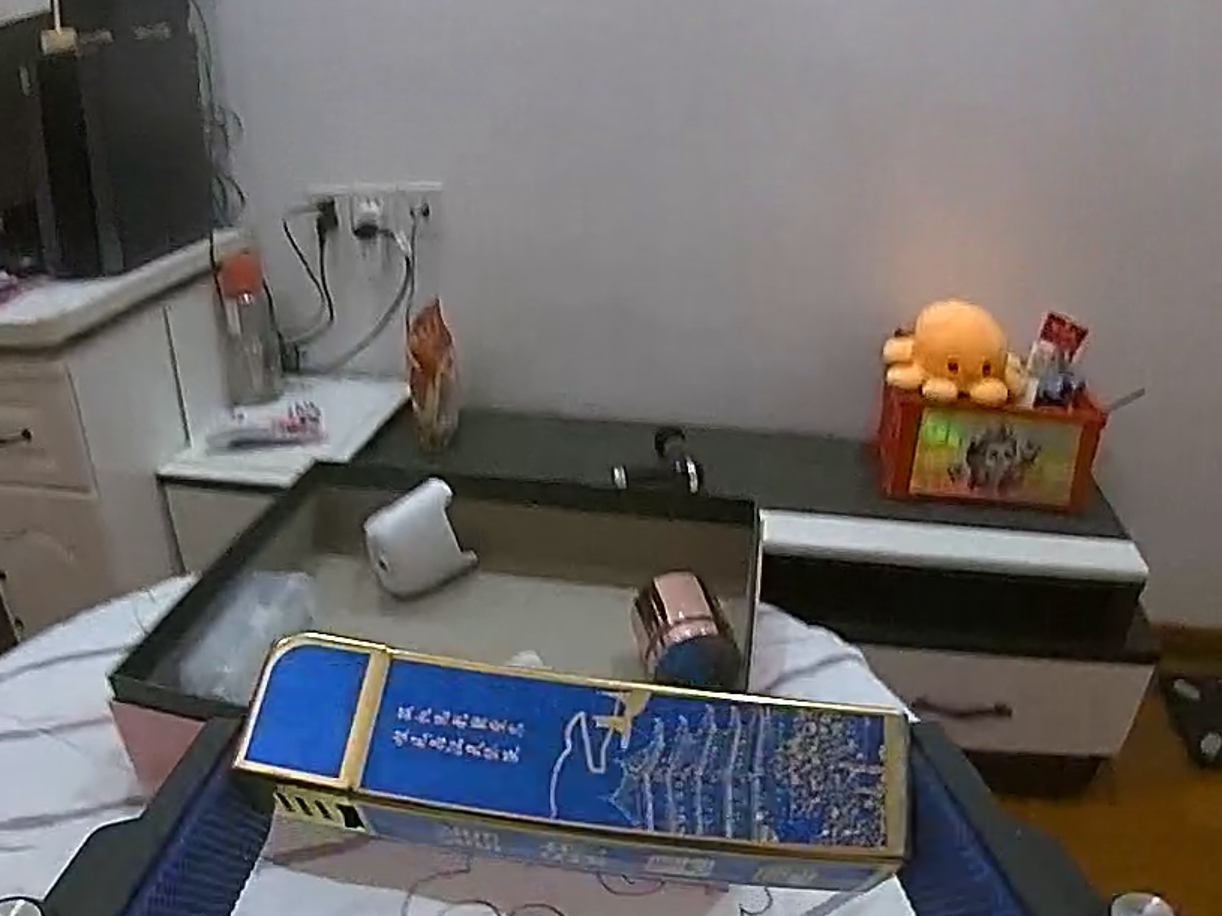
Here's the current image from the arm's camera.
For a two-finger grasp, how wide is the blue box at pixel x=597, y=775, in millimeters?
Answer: 23mm
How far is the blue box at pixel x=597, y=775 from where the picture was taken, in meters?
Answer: 0.102m
